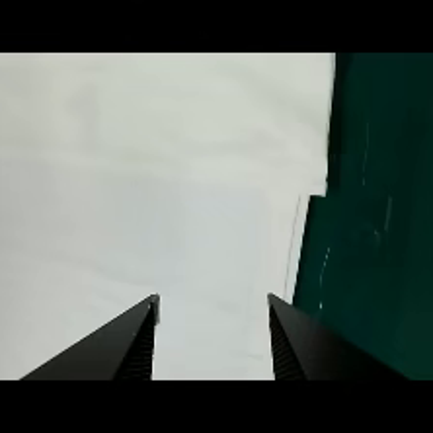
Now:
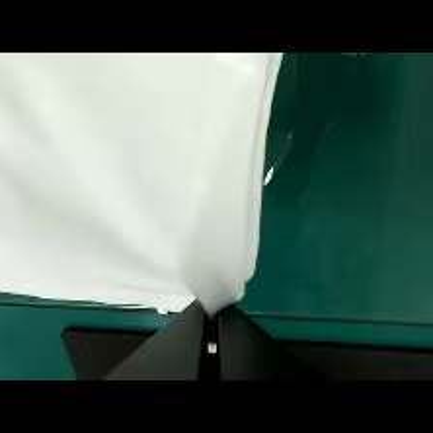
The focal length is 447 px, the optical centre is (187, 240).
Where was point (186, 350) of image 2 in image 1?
on the gripper
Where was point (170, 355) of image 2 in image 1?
on the gripper
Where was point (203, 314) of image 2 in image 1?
on the gripper
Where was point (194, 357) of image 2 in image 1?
on the gripper
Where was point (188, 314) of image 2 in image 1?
on the gripper
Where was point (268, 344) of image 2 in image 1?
on the gripper
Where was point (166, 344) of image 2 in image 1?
on the gripper
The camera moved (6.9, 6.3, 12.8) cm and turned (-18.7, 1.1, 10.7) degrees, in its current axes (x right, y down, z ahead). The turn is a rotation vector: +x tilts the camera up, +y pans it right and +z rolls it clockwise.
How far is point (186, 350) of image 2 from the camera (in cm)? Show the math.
Match in image 1: it moves with the camera, so can't triangulate
Depth by eye ≈ 11.9 cm
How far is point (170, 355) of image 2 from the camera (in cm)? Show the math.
Match in image 1: it moves with the camera, so can't triangulate
Depth by eye ≈ 11.5 cm
